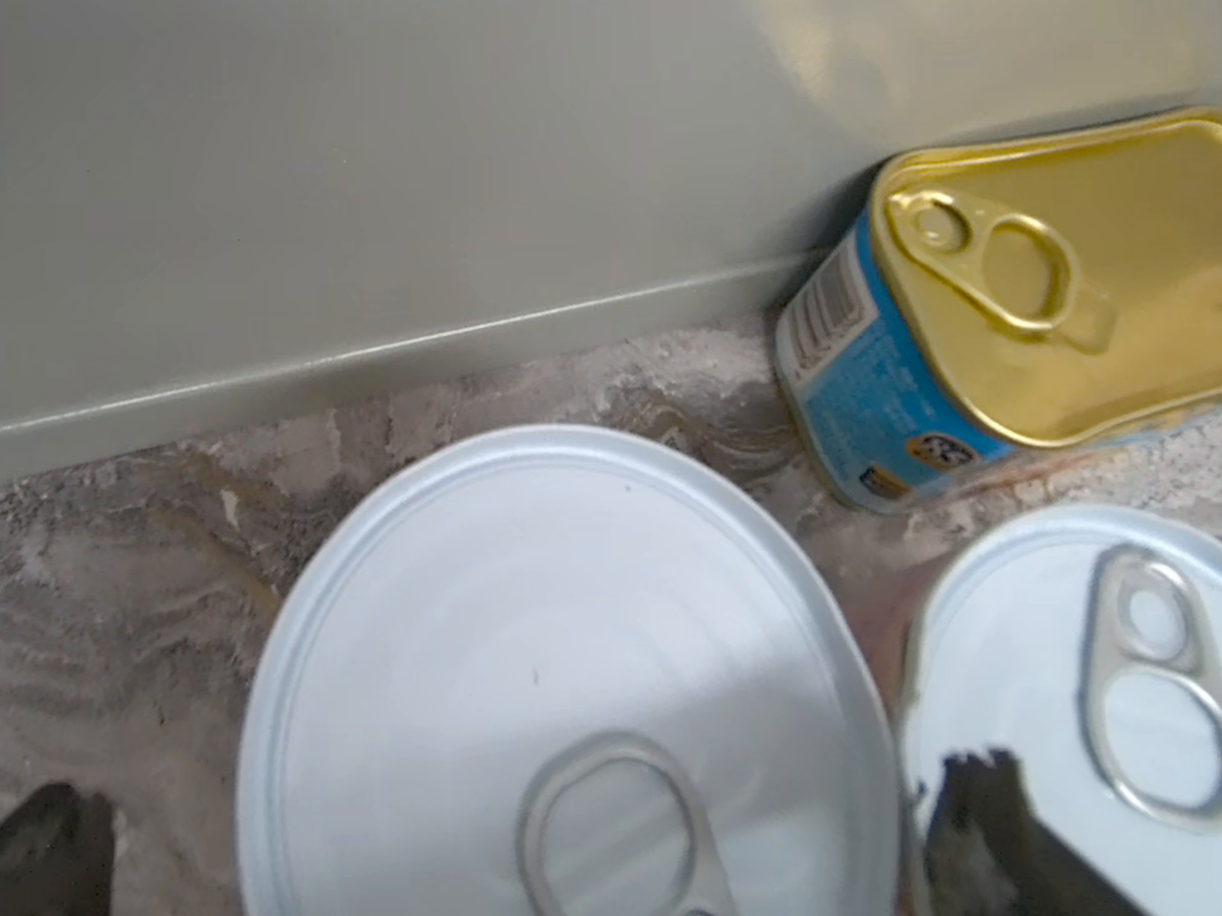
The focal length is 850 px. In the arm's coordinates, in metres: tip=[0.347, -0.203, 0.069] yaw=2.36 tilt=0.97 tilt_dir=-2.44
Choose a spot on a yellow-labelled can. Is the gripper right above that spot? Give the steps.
Yellow-labelled can: at (563, 709)
Going straight down, the gripper lands at: (497, 825)
Gap right in the picture ~ 0.008 m
Gap up in the picture ~ 0.012 m
Picture right, in the arm's axes = (cos(yaw), sin(yaw)) = (cos(2.36), sin(2.36)) = (-0.710, 0.704)
Picture up, in the arm's axes = (-sin(yaw), cos(yaw)) = (-0.704, -0.710)
Move = gap right * picture right + gap up * picture up = 0.008 * (-0.710, 0.704) + 0.012 * (-0.704, -0.710) = (-0.014, -0.003) m
New position = tip + move = (0.347, -0.203) + (-0.014, -0.003) = (0.333, -0.206) m
Length of the move = sqrt((-0.014)**2 + (-0.003)**2) = 0.014 m
Lined up (within 0.02 m)? 0.014 < 0.02, so yes
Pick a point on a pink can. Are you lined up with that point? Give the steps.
Pink can: at (1181, 758)
Going straight down, the gripper lands at: (497, 825)
Gap right in the picture ~ 0.088 m
Gap up in the picture ~ 0.006 m
Picture right, in the arm's axes = (cos(yaw), sin(yaw)) = (cos(2.36), sin(2.36)) = (-0.710, 0.704)
Picture up, in the arm's axes = (-sin(yaw), cos(yaw)) = (-0.704, -0.710)
Move = gap right * picture right + gap up * picture up = 0.088 * (-0.710, 0.704) + 0.006 * (-0.704, -0.710) = (-0.067, 0.058) m
New position = tip + move = (0.347, -0.203) + (-0.067, 0.058) = (0.280, -0.145) m
Length of the move = sqrt((-0.067)**2 + 0.058**2) = 0.089 m
Lined up (within 0.02 m)? 0.089 >= 0.02, so no
